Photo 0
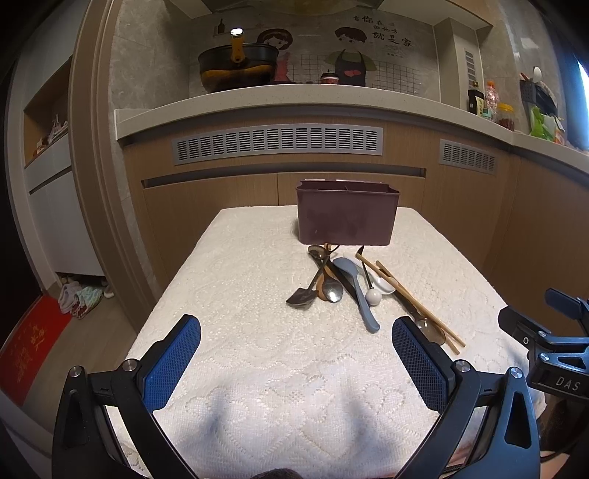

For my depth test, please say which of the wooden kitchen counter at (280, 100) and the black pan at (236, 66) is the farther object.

the black pan

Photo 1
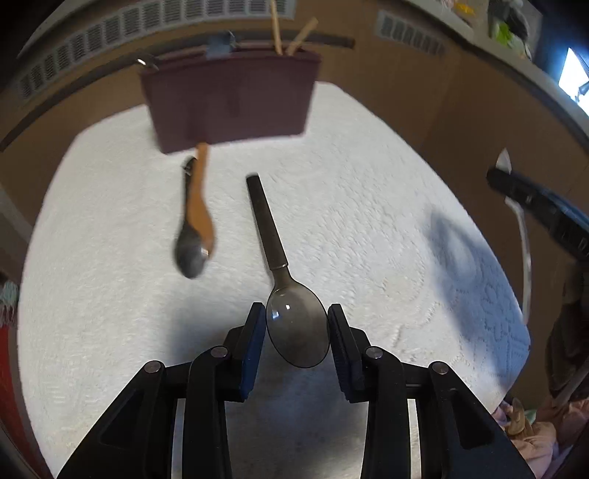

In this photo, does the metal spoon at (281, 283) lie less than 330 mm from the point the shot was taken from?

yes

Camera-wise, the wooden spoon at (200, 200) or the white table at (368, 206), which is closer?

the wooden spoon

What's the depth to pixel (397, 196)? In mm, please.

222 mm

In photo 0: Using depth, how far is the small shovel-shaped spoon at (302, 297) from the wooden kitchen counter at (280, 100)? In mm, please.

465 mm

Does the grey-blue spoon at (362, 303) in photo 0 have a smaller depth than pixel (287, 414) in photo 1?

no

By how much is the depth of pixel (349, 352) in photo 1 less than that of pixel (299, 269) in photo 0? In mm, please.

272 mm

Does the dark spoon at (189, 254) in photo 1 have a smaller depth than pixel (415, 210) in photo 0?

yes

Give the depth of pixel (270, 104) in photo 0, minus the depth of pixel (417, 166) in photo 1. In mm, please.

209 mm

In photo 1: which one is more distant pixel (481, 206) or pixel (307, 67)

pixel (481, 206)

